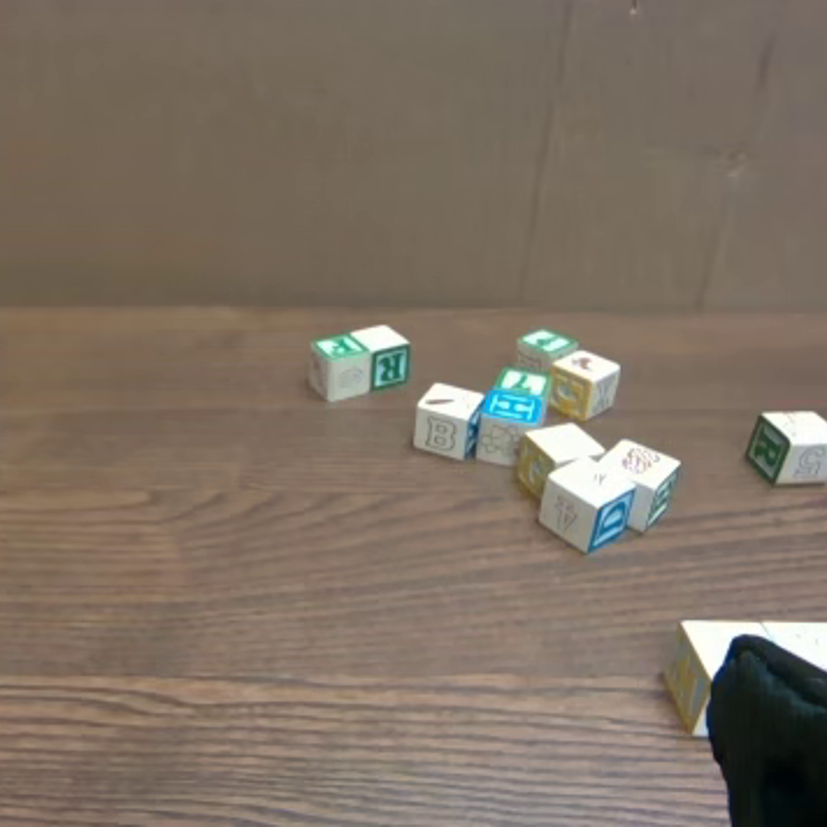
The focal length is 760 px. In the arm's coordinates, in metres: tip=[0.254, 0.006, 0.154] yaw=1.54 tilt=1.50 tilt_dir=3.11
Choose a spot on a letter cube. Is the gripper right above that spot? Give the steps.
Letter cube: pixel (591, 491)
Spot straight below the gripper: below the picture
Offset right in the picture ≈ 0.132 m
Offset up in the picture ≈ 0.218 m
Picture right, in the arm's axes = (cos(yaw), sin(yaw)) = (cos(1.54), sin(1.54)) = (0.031, 1.000)
Picture up, in the arm's axes = (-sin(yaw), cos(yaw)) = (-1.000, 0.031)
Move = offset right · picture right + offset up · picture up = 0.132 · (0.031, 1.000) + 0.218 · (-1.000, 0.031) = (-0.214, 0.139) m
New position = tip + move = (0.254, 0.006) + (-0.214, 0.139) = (0.040, 0.145) m
Length of the move = √((-0.214)² + 0.139²) = 0.255 m
Lined up (within 0.02 m)? 0.255 ≥ 0.02, so no
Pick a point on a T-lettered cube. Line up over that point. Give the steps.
T-lettered cube: pixel (797, 444)
Spot straight below the gripper: below the picture
Offset right in the picture ≈ 0.254 m
Offset up in the picture ≈ 0.261 m
Picture right, in the arm's axes = (cos(yaw), sin(yaw)) = (cos(1.54), sin(1.54)) = (0.031, 1.000)
Picture up, in the arm's axes = (-sin(yaw), cos(yaw)) = (-1.000, 0.031)
Move = offset right · picture right + offset up · picture up = 0.254 · (0.031, 1.000) + 0.261 · (-1.000, 0.031) = (-0.253, 0.262) m
New position = tip + move = (0.254, 0.006) + (-0.253, 0.262) = (0.001, 0.268) m
Length of the move = √((-0.253)² + 0.262²) = 0.364 m
Lined up before the move (within 0.02 m)? 0.364 ≥ 0.02, so no
